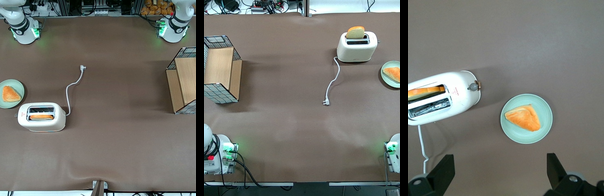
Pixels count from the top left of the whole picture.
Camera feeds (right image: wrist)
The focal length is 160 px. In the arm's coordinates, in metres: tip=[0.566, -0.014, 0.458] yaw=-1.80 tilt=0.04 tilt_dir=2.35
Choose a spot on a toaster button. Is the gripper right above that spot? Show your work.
Toaster button: at (473, 86)
Where the gripper would land: (512, 92)
Error right in the picture: about -0.110 m
Error up in the picture: about 0.039 m
Picture right, in the arm's axes = (cos(yaw), sin(yaw)) = (cos(-1.80), sin(-1.80)) = (-0.227, -0.974)
Picture up, in the arm's axes = (-sin(yaw), cos(yaw)) = (0.974, -0.227)
Move = error right * picture right + error up * picture up = -0.110 * (-0.227, -0.974) + 0.039 * (0.974, -0.227) = (0.063, 0.098) m
New position = tip + move = (0.566, -0.014) + (0.063, 0.098) = (0.629, 0.084) m
Length of the move = sqrt(0.063^2 + 0.098^2) = 0.117 m
Lined up (within 0.02 m)? 0.117 >= 0.02, so no
